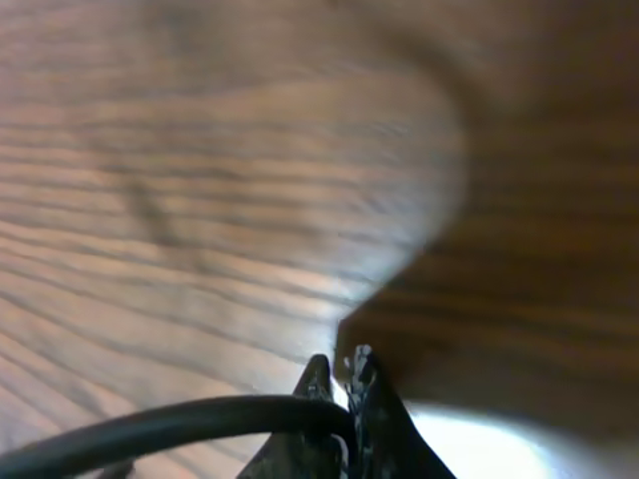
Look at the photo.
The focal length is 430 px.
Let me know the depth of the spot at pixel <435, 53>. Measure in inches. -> around 2.8 in
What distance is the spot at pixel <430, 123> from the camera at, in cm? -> around 7.6 cm
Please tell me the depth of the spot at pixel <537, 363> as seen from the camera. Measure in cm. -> around 7.7 cm
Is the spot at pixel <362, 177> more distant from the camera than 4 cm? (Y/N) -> Y
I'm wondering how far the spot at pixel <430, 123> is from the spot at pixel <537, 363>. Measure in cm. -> around 4.8 cm
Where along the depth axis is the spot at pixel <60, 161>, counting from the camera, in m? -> around 0.129 m
